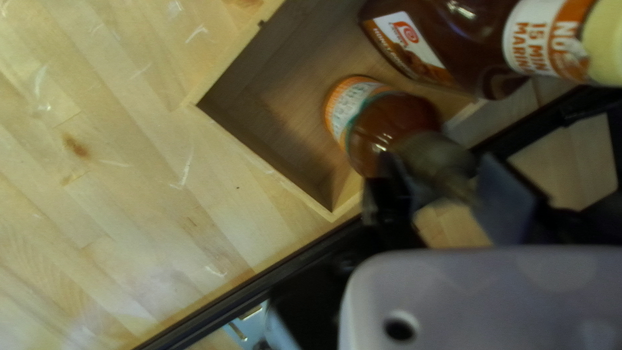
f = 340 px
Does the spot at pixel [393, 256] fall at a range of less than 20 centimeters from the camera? yep
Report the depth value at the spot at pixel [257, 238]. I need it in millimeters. about 342 millimeters
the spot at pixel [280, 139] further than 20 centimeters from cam yep
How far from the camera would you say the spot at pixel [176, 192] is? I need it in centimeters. about 30.9 centimeters
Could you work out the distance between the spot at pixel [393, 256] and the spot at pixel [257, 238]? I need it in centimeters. about 26.2 centimeters
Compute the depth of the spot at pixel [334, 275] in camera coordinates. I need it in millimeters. about 107 millimeters
